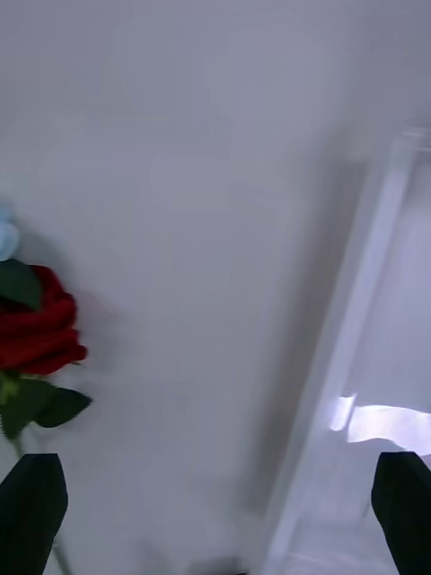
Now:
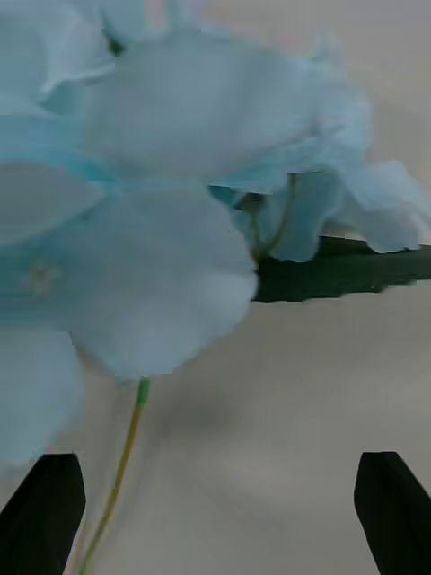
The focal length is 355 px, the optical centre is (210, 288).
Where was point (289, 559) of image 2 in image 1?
[64, 441]
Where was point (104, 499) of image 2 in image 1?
out of view
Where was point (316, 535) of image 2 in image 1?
[73, 423]
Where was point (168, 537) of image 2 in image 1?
out of view
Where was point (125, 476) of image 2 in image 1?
out of view
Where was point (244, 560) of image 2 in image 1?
[41, 447]
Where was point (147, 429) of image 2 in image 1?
out of view
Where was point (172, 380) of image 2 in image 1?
out of view
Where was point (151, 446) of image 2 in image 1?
out of view
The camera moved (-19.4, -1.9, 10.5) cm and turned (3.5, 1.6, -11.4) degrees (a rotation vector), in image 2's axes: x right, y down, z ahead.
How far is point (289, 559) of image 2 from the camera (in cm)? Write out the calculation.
Same point in image 1: (64, 441)
Lens distortion: small
With the camera's turn undone = (64, 441) rotated by (-3.5, -1.6, 11.4) degrees = (17, 435)
Parallax in x = 17 - 289 = -272 px
Pixels from centre = 17 - 210 = -193 px
Depth = (focal length × move right - pixels from centre × move ahead) / parallax = (355 × (-19.4) - (-193) × 10.5) / (-272) = (-6887 - (-2026.5)) / (-272) = -4860.5 / (-272) = 17.9 cm
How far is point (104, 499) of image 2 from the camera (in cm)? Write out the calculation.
Same point in image 1: out of view, so can't triangulate
Depth by eye ≈ 18.3 cm
